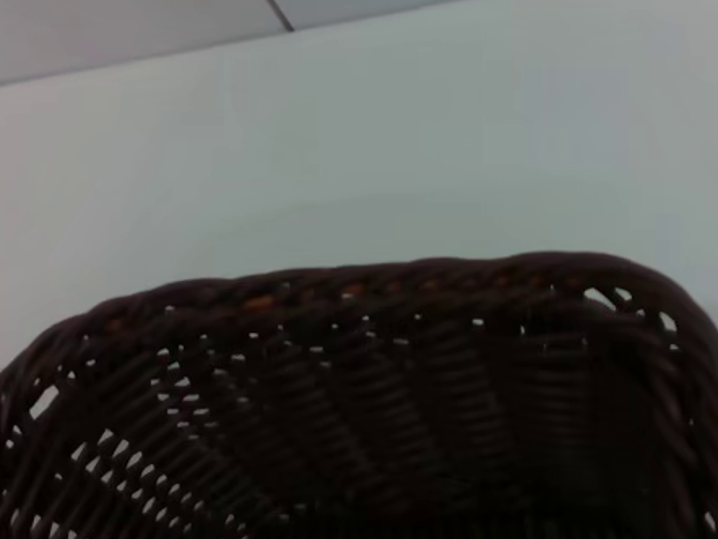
| estimated depth of the point at 101,244 (m) | 0.43 |
| less depth (the point at 268,470 vs the point at 452,15) | point at 268,470 |
| nearer the camera, the point at 434,130 or the point at 717,270 | point at 717,270 |
| the point at 543,486 distance from viewpoint (m) | 0.28 |
